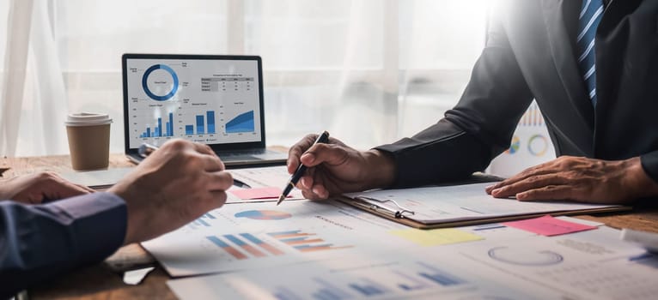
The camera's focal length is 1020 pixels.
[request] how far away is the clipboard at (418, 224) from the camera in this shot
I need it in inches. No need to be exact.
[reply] ~41 in.
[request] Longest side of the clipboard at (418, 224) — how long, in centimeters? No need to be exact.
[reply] ~32 cm.
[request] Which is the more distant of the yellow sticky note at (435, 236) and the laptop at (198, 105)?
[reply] The laptop.
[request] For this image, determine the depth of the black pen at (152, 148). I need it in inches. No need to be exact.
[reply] ~42 in.
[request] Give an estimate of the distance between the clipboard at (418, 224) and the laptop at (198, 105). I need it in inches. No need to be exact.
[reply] ~27 in.
